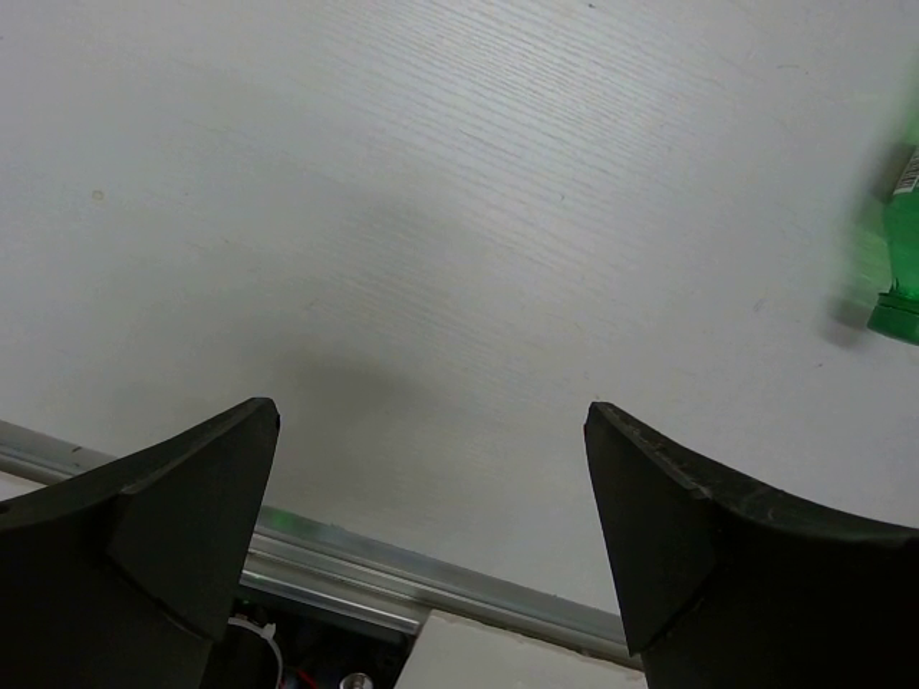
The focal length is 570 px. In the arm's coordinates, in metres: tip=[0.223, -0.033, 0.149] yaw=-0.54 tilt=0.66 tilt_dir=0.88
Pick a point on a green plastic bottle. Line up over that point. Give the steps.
Green plastic bottle: pixel (895, 316)
Where the gripper would land: (409, 318)
Offset right in the picture ~ 0.231 m
Offset up in the picture ~ 0.004 m
Picture right, in the arm's axes = (cos(yaw), sin(yaw)) = (cos(-0.54), sin(-0.54)) = (0.858, -0.514)
Picture up, in the arm's axes = (-sin(yaw), cos(yaw)) = (0.514, 0.858)
Move = offset right * picture right + offset up * picture up = 0.231 * (0.858, -0.514) + 0.004 * (0.514, 0.858) = (0.200, -0.115) m
Goal = tip + move = (0.223, -0.033) + (0.200, -0.115) = (0.423, -0.148) m
Length of the move = sqrt(0.200**2 + (-0.115)**2) = 0.231 m
Lined up before the move (within 0.02 m)? 0.231 >= 0.02, so no
